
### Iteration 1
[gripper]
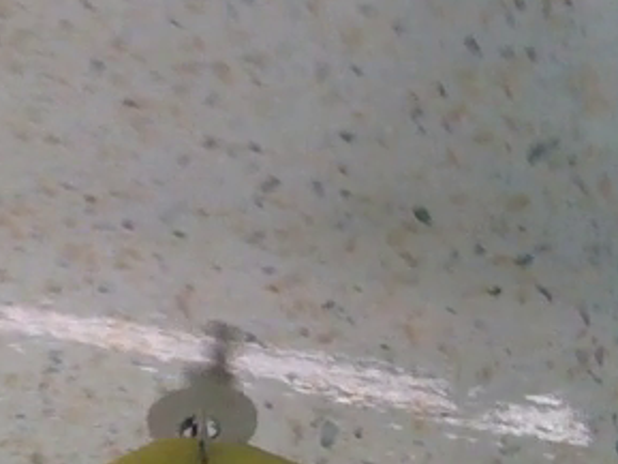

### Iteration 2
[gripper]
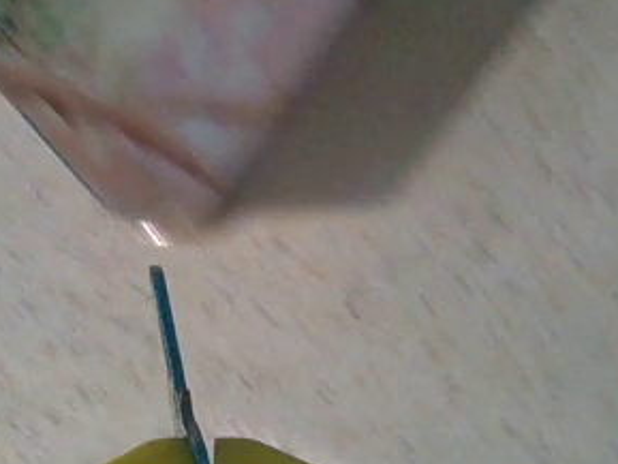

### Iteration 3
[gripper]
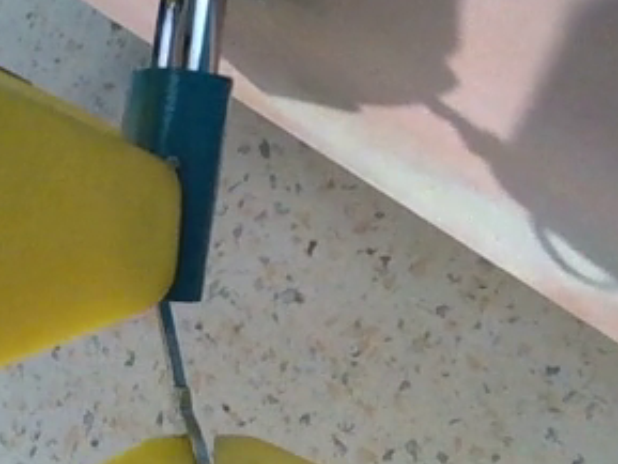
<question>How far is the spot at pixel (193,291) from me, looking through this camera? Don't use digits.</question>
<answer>nine centimetres</answer>
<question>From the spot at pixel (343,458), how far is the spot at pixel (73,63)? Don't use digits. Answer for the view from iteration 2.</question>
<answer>thirteen centimetres</answer>
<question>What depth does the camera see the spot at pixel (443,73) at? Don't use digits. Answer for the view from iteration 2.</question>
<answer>twenty-one centimetres</answer>
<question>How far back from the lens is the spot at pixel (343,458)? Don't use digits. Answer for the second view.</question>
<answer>twenty-three centimetres</answer>
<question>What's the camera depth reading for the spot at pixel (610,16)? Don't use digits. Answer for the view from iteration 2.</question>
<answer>nineteen centimetres</answer>
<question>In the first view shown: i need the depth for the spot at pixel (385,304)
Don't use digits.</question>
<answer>fifteen centimetres</answer>
